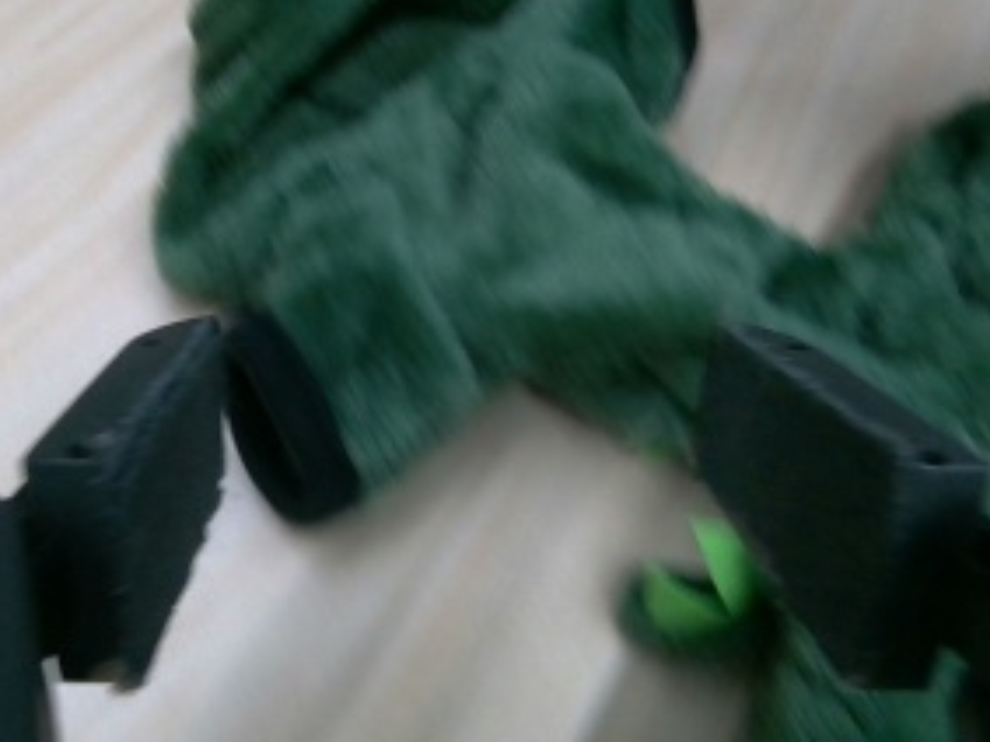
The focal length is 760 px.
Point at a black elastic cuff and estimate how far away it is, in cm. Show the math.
Location: (285, 428)
Opposite edges: (242, 319), (319, 518)
Size in pixels = sqrt((319 - 242)^2 + (518 - 319)^2) = 213 px
True size ≈ 4.7 cm
Distance = focal length * true size / size in pixels = 760 * 4.7 / 213 = 16.8 cm
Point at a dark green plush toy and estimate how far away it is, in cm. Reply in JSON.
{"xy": [435, 204], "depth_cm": 18.2}
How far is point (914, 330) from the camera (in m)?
0.187
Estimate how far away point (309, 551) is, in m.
0.174
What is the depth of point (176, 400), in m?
0.079
